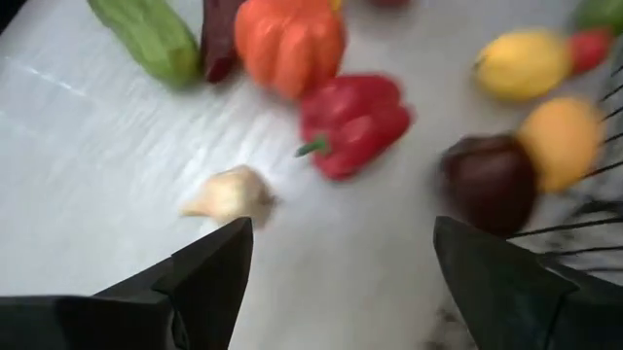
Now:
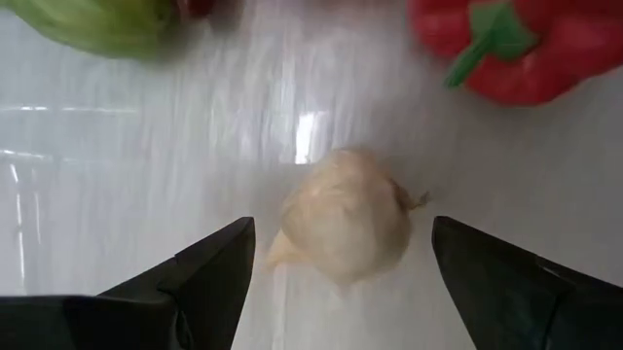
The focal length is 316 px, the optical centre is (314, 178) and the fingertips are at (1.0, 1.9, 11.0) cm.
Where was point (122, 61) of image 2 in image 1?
[158, 82]
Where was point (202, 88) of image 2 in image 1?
[193, 113]
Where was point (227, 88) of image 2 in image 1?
[206, 119]
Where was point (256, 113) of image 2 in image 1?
[214, 137]
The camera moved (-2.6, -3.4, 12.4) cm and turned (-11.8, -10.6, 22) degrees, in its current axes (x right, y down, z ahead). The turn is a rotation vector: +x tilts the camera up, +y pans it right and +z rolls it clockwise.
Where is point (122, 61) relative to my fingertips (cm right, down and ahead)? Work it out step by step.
Same point in image 1: (158, 82)
Lens distortion: small
Corrected for the turn = (158, 82) rotated by (11.8, 10.6, -22) degrees = (181, 74)
Parallax in x = 181 − 122 = 59 px
Pixels from centre = 181 − 314 = -133 px
Depth = (focal length × move right − pixels from centre × move ahead) / parallax = (316 × (-2.6) − (-133) × 12.4) / 59 = (-821.6 − (-1649.2)) / 59 = 827.6 / 59 = 14.0 cm
Right of the camera = (x − centre x) × depth / focal length = (122 − 314) × 14.0 / 316 = -8.5 cm
Down from the camera = (y − centre y) × depth / focal length = (61 − 178) × 14.0 / 316 = -5.2 cm
Offset = (right, down, depth) − fingertips = (-8.5, -5.2, 14.0) − (1.0, 1.9, 11.0) = (-9.5, -7.1, 3.0) cm
Between the fingers? no
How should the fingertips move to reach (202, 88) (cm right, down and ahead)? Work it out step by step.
Same point in image 1: (193, 113)
Lens distortion: small
Corrected for the turn = (193, 113) rotated by (11.8, 10.6, -22) degrees = (224, 89)
Parallax in x = 224 − 202 = 22 px
Pixels from centre = 224 − 314 = -90 px
Depth = (focal length × move right − pixels from centre × move ahead) / parallax = (316 × (-2.6) − (-90) × 12.4) / 22 = (-821.6 − (-1116)) / 22 = 294.4 / 22 = 13.4 cm
Right of the camera = (x − centre x) × depth / focal length = (202 − 314) × 13.4 / 316 = -4.7 cm
Down from the camera = (y − centre y) × depth / focal length = (88 − 178) × 13.4 / 316 = -3.8 cm
Offset = (right, down, depth) − fingertips = (-4.7, -3.8, 13.4) − (1.0, 1.9, 11.0) = (-5.7, -5.7, 2.4) cm
Between the fingers? no
